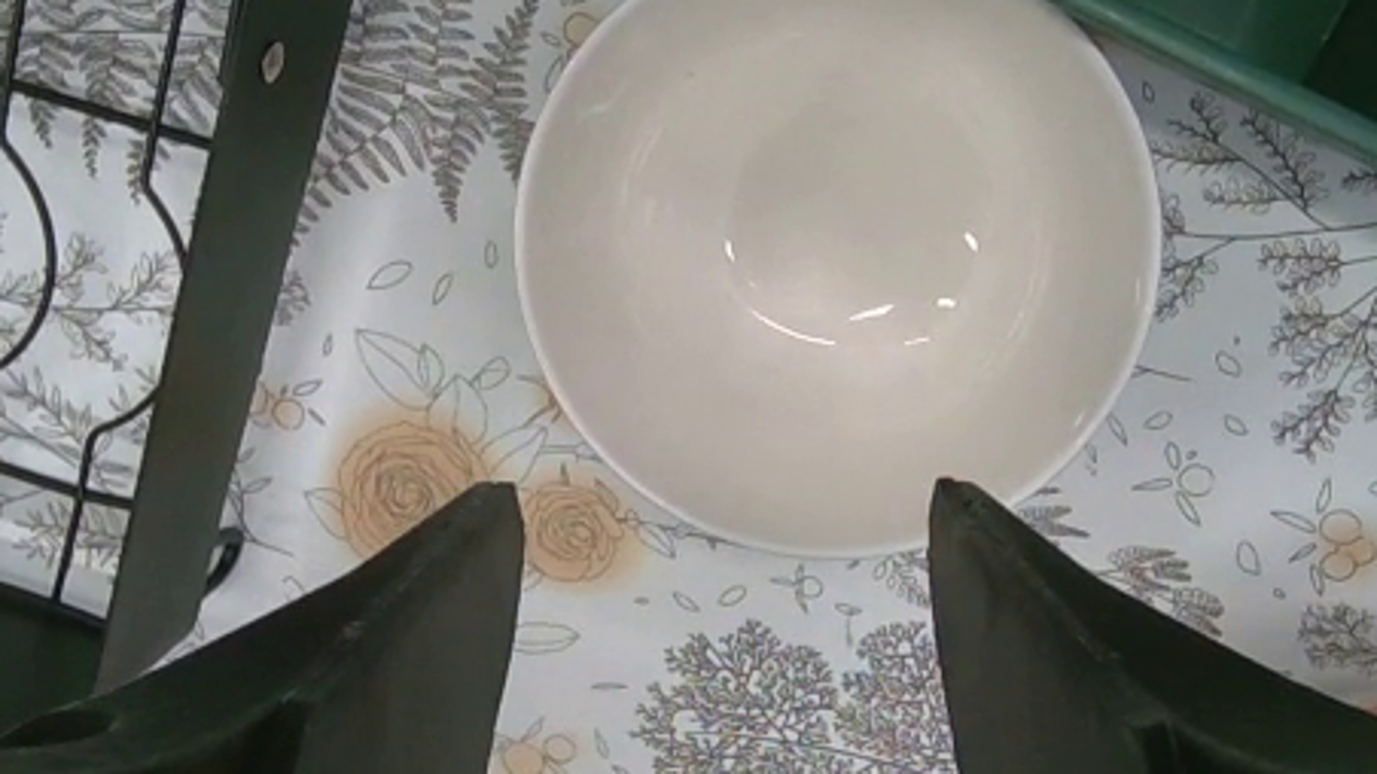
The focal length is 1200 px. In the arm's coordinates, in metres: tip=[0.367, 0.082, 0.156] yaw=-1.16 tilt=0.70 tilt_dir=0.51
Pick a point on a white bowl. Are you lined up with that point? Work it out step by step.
White bowl: pixel (836, 236)
Spot straight below the gripper: (778, 329)
Error right in the image ≈ 0.013 m
Error up in the image ≈ 0.023 m
Image right, in the arm's axes = (cos(yaw), sin(yaw)) = (cos(-1.16), sin(-1.16)) = (0.399, -0.917)
Image up, in the arm's axes = (-sin(yaw), cos(yaw)) = (0.917, 0.399)
Move = error right · image right + error up · image up = 0.013 · (0.399, -0.917) + 0.023 · (0.917, 0.399) = (0.026, -0.003) m
New position = tip + move = (0.367, 0.082) + (0.026, -0.003) = (0.393, 0.079) m
Distance to move = √(0.026² + (-0.003)²) = 0.026 m
Lined up (within 0.02 m)? 0.026 ≥ 0.02, so no
